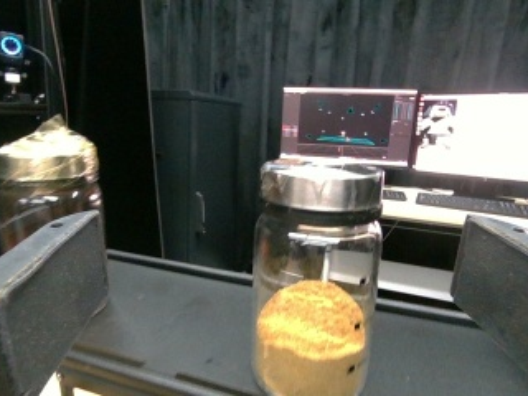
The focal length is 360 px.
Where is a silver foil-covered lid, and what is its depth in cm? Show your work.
Pixel: (334, 185)
Opposite edges: (261, 185), (381, 185)
Size in pixels = 381 - 261 = 120 px
Actual size ~ 4.8 cm
Distance from the camera = focal length * actual size / size in pixels = 360 * 4.8 / 120 = 14.4 cm
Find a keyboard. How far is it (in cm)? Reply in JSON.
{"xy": [494, 207], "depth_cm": 147.6}
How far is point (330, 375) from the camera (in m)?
0.15
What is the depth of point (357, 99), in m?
1.81
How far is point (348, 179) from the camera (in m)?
0.14
